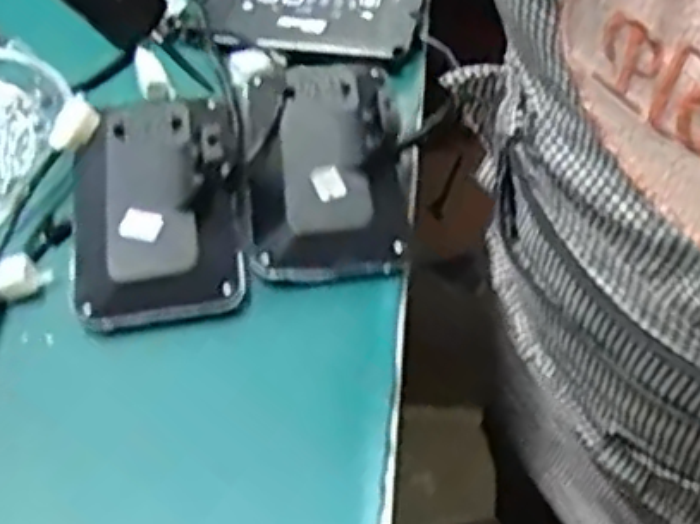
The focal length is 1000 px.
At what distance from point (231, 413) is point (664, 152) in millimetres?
327

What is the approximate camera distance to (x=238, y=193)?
600 mm

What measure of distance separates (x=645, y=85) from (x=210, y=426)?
0.34 metres

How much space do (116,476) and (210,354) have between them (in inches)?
3.11

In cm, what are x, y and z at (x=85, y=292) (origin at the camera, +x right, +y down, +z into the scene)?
(-14.2, 1.6, 56.0)

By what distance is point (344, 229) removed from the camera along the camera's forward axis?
1.862 ft

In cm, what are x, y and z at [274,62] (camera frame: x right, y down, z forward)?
(-4.9, -13.3, 66.9)

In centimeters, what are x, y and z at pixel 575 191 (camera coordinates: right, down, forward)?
(8.3, -2.6, 36.1)

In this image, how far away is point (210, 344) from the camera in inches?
22.16

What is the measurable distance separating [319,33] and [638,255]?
39.7 centimetres

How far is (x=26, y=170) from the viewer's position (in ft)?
2.08

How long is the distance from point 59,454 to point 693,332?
34.0 centimetres

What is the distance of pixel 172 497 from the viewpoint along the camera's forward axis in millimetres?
535

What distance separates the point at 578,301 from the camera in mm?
405

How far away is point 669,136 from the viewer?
0.28 meters

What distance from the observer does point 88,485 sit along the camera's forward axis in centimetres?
53.1

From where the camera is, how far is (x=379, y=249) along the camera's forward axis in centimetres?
56.9
